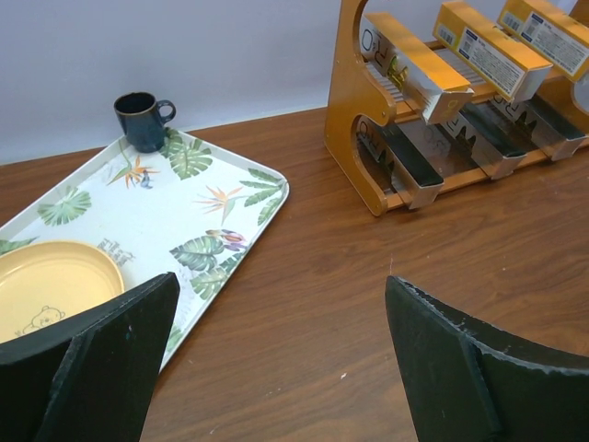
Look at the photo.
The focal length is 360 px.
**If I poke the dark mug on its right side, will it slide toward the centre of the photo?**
No.

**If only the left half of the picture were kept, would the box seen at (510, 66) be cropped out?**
Yes.

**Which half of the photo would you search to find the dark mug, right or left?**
Left.

